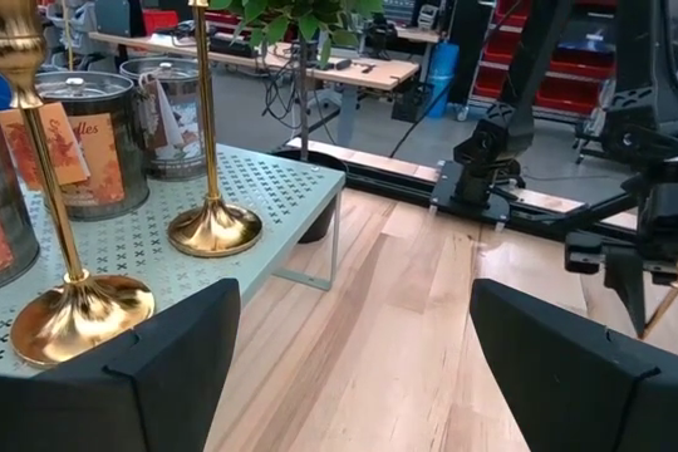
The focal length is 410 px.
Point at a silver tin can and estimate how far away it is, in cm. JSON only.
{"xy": [175, 161], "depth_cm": 35.5}
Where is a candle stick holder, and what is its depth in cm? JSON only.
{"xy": [91, 308], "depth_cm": 20.2}
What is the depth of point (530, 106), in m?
0.580
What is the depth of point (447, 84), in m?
3.695
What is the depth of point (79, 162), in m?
0.267
